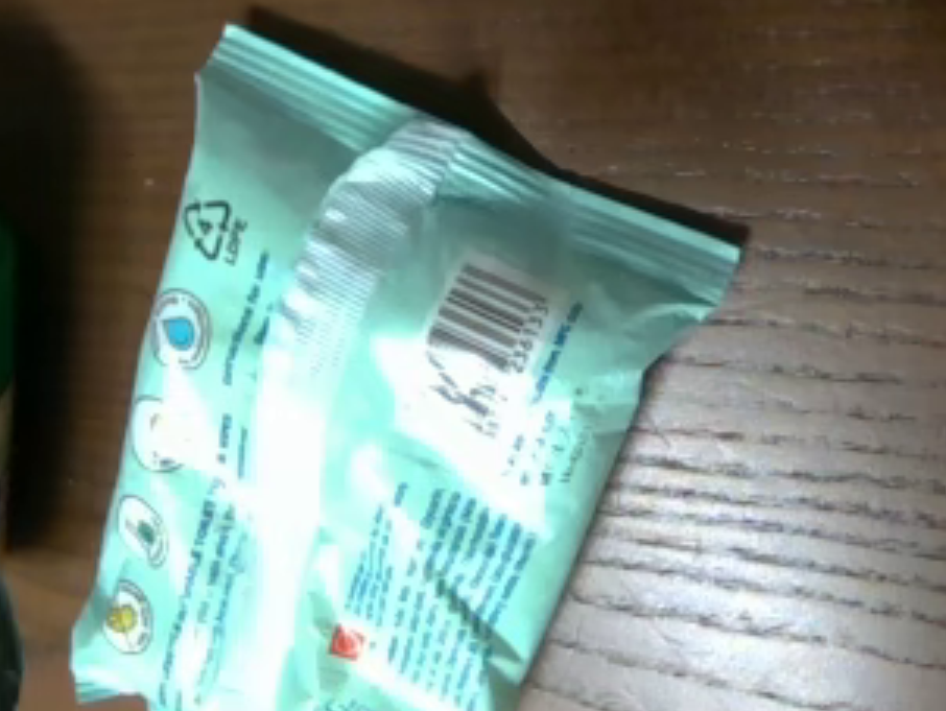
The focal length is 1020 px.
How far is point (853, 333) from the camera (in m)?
0.137
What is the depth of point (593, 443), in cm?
14.4
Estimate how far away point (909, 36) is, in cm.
12.6
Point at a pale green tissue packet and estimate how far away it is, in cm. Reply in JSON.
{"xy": [474, 295], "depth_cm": 13.9}
